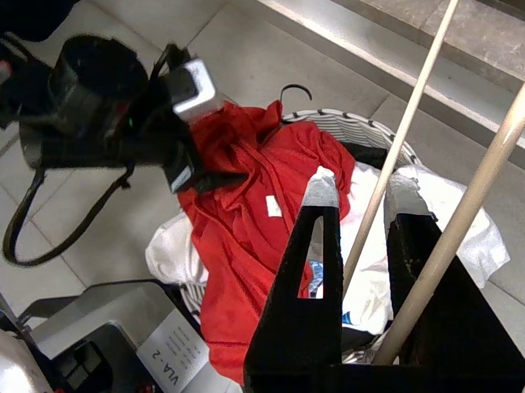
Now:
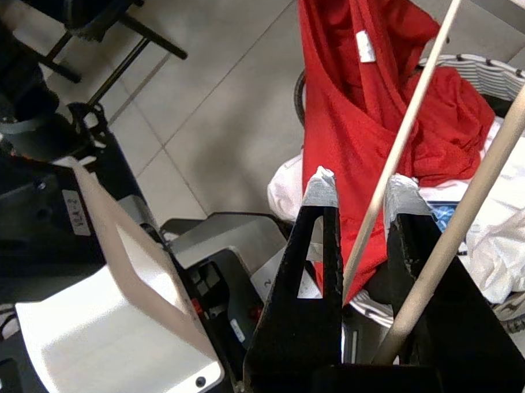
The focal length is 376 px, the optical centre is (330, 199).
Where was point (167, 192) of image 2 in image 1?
[36, 269]
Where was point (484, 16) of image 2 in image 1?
[349, 74]
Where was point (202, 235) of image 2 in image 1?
[76, 314]
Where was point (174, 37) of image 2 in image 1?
hidden
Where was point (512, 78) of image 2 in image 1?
[366, 128]
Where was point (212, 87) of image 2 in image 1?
hidden
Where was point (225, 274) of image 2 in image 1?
[107, 353]
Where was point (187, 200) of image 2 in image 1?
[63, 276]
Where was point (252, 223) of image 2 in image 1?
[137, 290]
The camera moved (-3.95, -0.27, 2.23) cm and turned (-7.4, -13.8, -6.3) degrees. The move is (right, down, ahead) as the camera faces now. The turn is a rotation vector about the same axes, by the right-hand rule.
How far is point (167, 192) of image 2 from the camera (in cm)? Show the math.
Same point in image 1: (36, 269)
Lens distortion: small
Without the rotation = (36, 269) rotated by (7.4, 13.8, 6.3) degrees = (160, 190)
Parallax in x = 160 - 167 = -7 px, too small to triangulate
Estimated depth ≈ 123.1 cm
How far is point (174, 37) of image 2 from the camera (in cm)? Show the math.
Same point in image 1: hidden, so can't triangulate
Estimated depth ≈ 131.1 cm
